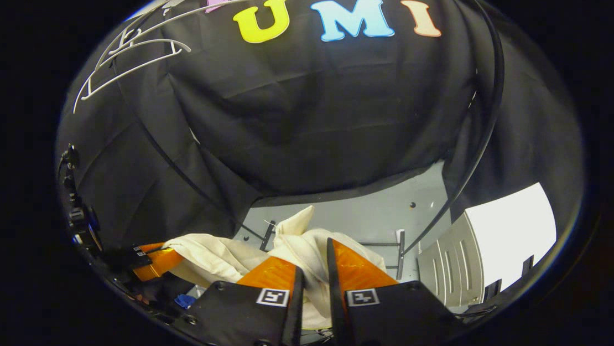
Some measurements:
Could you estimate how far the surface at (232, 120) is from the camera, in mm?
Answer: 850 mm.
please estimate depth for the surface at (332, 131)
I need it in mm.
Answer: 901 mm.
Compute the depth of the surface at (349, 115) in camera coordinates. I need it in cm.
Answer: 82.3 cm.
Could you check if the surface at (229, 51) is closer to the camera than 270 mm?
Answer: No.
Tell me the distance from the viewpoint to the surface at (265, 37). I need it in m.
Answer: 0.534 m.
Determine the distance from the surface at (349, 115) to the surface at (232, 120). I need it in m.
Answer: 0.622 m.
